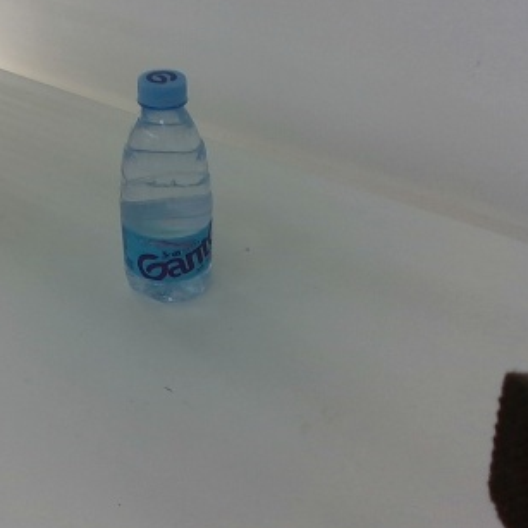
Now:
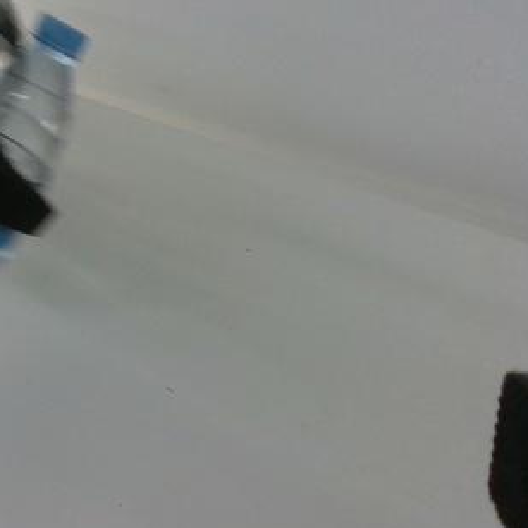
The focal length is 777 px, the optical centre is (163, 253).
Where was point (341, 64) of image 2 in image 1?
[340, 64]
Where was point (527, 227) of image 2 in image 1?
[526, 228]
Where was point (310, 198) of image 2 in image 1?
[309, 198]
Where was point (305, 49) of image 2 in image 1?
[304, 49]
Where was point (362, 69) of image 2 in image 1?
[361, 69]
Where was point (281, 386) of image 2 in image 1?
[280, 386]
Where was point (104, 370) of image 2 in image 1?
[103, 370]
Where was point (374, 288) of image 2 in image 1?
[373, 288]
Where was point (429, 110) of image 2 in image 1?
[428, 111]
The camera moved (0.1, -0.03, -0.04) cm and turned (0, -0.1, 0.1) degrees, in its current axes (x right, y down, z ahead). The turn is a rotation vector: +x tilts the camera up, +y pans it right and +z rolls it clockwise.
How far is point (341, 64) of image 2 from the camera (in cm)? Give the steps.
In image 1: (340, 64)
Lens distortion: small
Corrected for the turn = (340, 64) rotated by (0, 0.1, -0.1) degrees = (341, 64)
Disparity in x = 341 - 341 = 0 px, too small to triangulate
Estimated depth ≈ 71.6 cm
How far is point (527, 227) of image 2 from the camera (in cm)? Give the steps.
In image 1: (526, 228)
Lens distortion: small
Corrected for the turn = (526, 228) rotated by (0, 0.1, -0.1) degrees = (528, 227)
Disparity in x = 528 - 527 = 1 px, too small to triangulate
Estimated depth ≈ 68.9 cm
